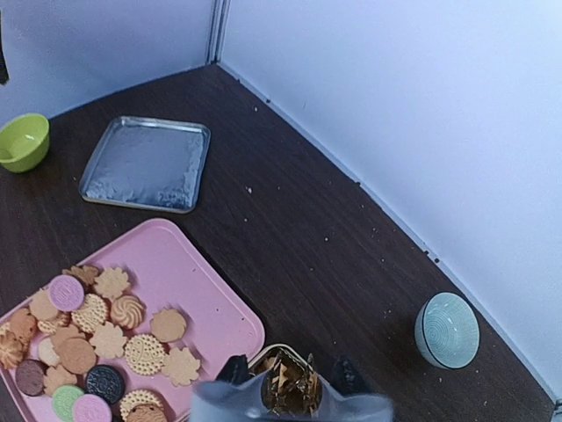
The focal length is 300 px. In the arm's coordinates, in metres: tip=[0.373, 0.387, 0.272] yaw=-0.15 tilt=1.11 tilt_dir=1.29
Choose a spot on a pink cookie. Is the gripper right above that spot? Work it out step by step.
Pink cookie: pixel (65, 289)
Spot straight below the gripper: (231, 397)
Error right in the picture ≈ -0.205 m
Error up in the picture ≈ 0.082 m
Picture right, in the arm's axes = (cos(yaw), sin(yaw)) = (cos(-0.15), sin(-0.15)) = (0.989, -0.149)
Picture up, in the arm's axes = (-sin(yaw), cos(yaw)) = (0.149, 0.989)
Move = error right * picture right + error up * picture up = -0.205 * (0.989, -0.149) + 0.082 * (0.149, 0.989) = (-0.191, 0.112) m
Goal = tip + move = (0.373, 0.387) + (-0.191, 0.112) = (0.182, 0.499) m
Length of the move = sqrt((-0.191)^2 + 0.112^2) = 0.221 m
Lined up (within 0.02 m)? 0.221 >= 0.02, so no
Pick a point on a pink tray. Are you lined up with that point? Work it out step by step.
Pink tray: pixel (170, 274)
Spot straight below the gripper: (231, 397)
Error right in the picture ≈ -0.086 m
Error up in the picture ≈ 0.140 m
Picture right, in the arm's axes = (cos(yaw), sin(yaw)) = (cos(-0.15), sin(-0.15)) = (0.989, -0.149)
Picture up, in the arm's axes = (-sin(yaw), cos(yaw)) = (0.149, 0.989)
Move = error right * picture right + error up * picture up = -0.086 * (0.989, -0.149) + 0.140 * (0.149, 0.989) = (-0.064, 0.151) m
Goal = tip + move = (0.373, 0.387) + (-0.064, 0.151) = (0.309, 0.538) m
Length of the move = sqrt((-0.064)^2 + 0.151^2) = 0.164 m
Lined up (within 0.02 m)? 0.164 >= 0.02, so no
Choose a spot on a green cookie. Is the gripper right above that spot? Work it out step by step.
Green cookie: pixel (67, 395)
Spot straight below the gripper: (231, 397)
Error right in the picture ≈ -0.179 m
Error up in the picture ≈ -0.033 m
Picture right, in the arm's axes = (cos(yaw), sin(yaw)) = (cos(-0.15), sin(-0.15)) = (0.989, -0.149)
Picture up, in the arm's axes = (-sin(yaw), cos(yaw)) = (0.149, 0.989)
Move = error right * picture right + error up * picture up = -0.179 * (0.989, -0.149) + (-0.033) * (0.149, 0.989) = (-0.182, -0.006) m
Goal = tip + move = (0.373, 0.387) + (-0.182, -0.006) = (0.191, 0.381) m
Length of the move = sqrt((-0.182)^2 + (-0.006)^2) = 0.182 m
Lined up (within 0.02 m)? 0.182 >= 0.02, so no
